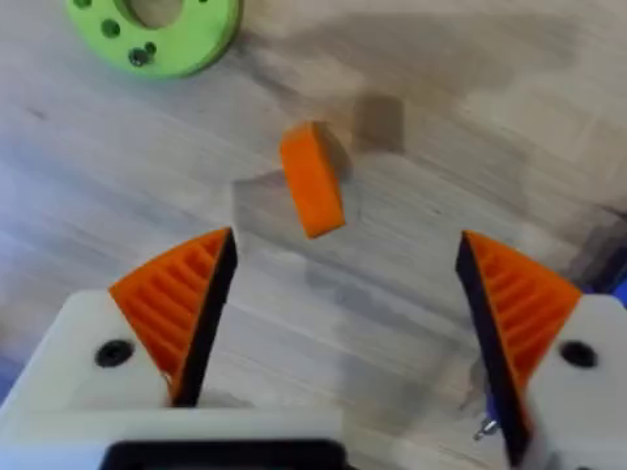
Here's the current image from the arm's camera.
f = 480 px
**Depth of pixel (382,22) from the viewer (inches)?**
10.9 in

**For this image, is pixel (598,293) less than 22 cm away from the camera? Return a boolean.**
false

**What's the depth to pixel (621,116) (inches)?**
11.5 in

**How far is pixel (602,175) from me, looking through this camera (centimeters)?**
30.5 cm

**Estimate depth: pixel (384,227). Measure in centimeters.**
31.9 cm

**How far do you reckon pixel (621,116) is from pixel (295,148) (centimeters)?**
21.1 cm

